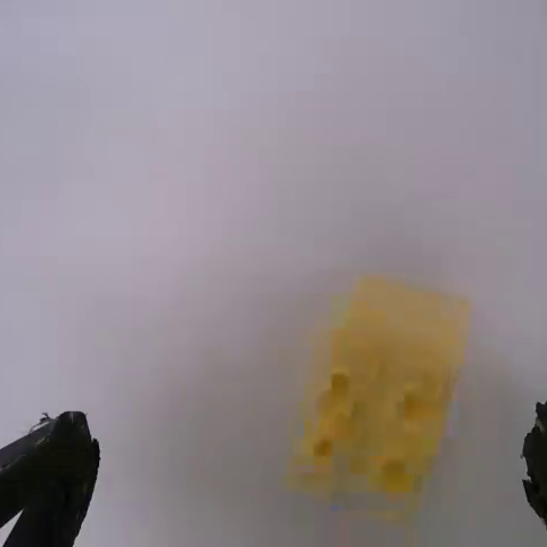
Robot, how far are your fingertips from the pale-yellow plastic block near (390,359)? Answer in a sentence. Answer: The pale-yellow plastic block is 4.4 cm away.
